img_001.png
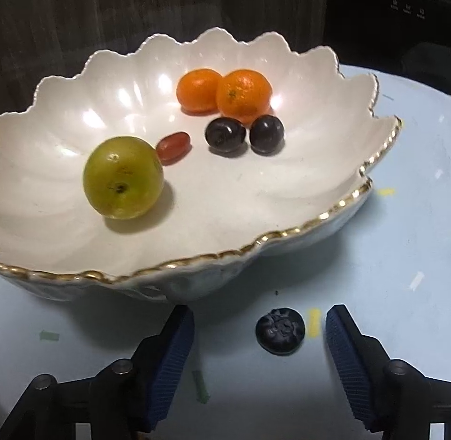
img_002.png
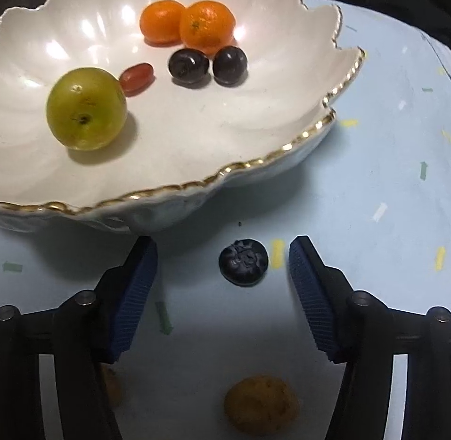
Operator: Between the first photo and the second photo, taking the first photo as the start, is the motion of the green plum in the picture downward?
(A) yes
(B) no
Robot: B
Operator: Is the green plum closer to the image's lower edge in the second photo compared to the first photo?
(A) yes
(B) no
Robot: B
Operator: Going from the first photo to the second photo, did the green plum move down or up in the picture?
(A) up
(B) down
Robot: A
